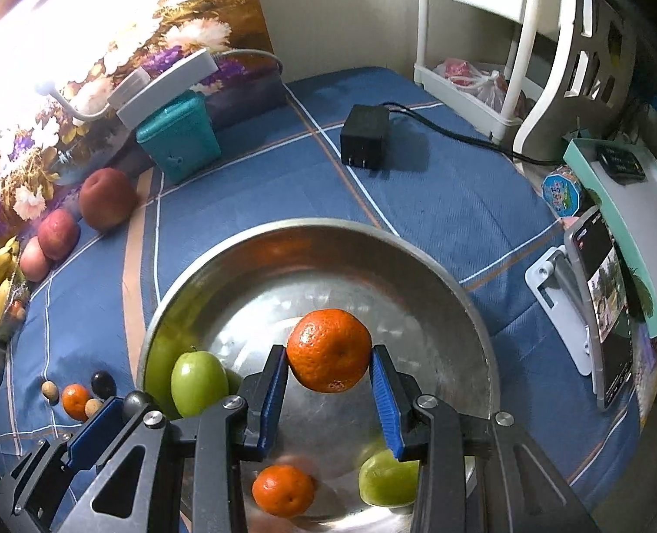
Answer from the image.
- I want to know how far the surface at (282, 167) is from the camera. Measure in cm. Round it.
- approx. 26cm
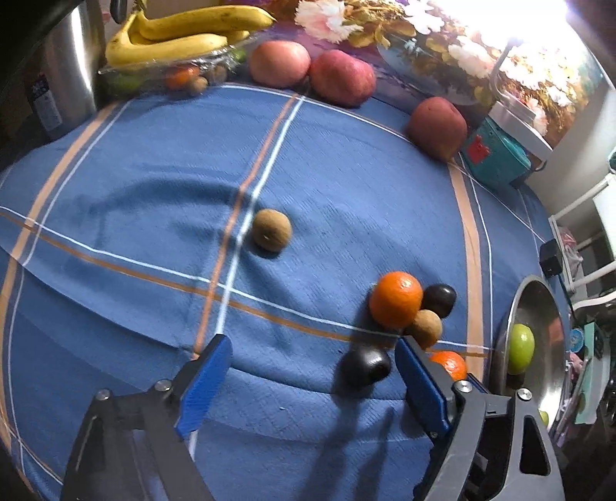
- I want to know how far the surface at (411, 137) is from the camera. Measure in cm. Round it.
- approx. 24cm
